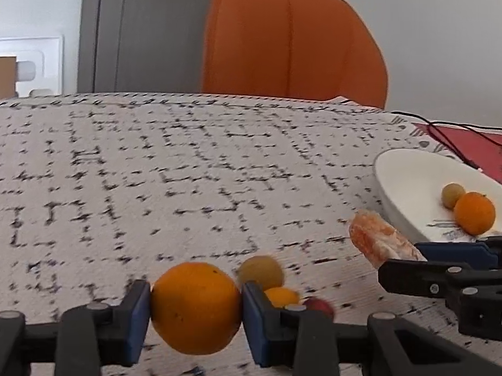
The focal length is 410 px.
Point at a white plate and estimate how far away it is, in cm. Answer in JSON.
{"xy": [412, 178], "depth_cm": 35.3}
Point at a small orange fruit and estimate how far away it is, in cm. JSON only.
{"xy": [194, 298], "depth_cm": 13.8}
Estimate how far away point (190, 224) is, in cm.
27.5
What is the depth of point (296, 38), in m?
0.805
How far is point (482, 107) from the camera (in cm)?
84.4
